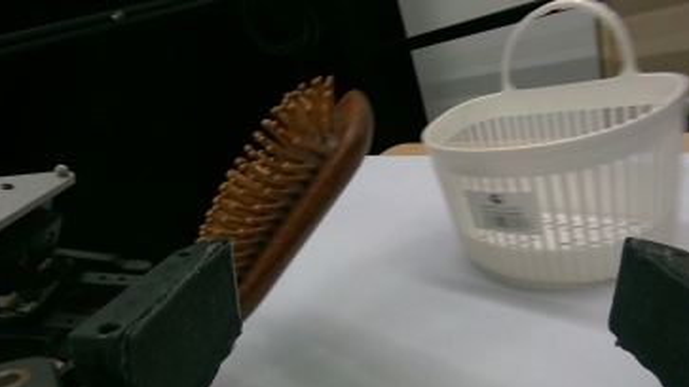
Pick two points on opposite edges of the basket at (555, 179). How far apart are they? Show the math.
True size ~ 16.0 cm
Edges: (477, 264), (645, 74)
Size in pixels = sqrt((645 - 477)**2 + (264 - 74)**2) = 254 px
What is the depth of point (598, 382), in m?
0.199
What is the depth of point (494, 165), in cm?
23.4
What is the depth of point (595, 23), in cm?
123.2
